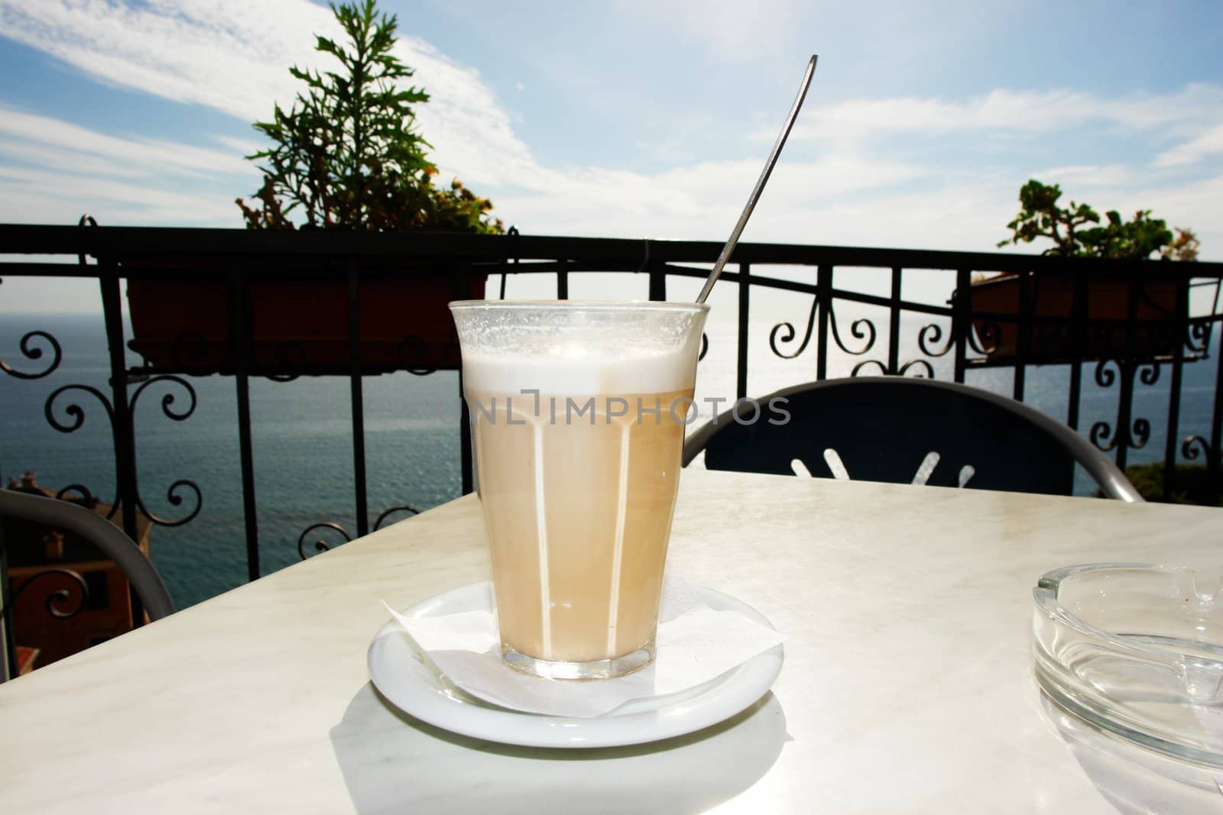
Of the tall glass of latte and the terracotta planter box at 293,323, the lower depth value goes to the tall glass of latte.
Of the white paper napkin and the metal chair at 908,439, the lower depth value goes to the white paper napkin.
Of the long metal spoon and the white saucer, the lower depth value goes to the white saucer.
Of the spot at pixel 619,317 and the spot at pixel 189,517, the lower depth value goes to the spot at pixel 619,317.
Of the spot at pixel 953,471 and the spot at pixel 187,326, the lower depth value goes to the spot at pixel 953,471.
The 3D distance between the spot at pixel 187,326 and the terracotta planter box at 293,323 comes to 4.7 inches.
